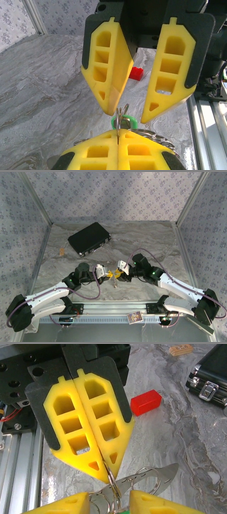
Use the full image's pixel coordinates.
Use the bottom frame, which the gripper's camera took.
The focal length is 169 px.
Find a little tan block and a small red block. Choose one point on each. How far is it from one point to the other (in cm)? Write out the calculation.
Little tan block: pixel (180, 349), depth ≈ 48.3 cm
Small red block: pixel (145, 402), depth ≈ 34.6 cm
Offset across the image ≈ 22.5 cm
Depth offset = 48.3 − 34.6 = 13.7 cm
Distance = √(offset across the image² + depth offset²) = √(22.5² + 13.7²) = 26.3 cm
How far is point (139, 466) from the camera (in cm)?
29.9
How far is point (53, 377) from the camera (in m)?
0.09
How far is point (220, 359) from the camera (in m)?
0.36
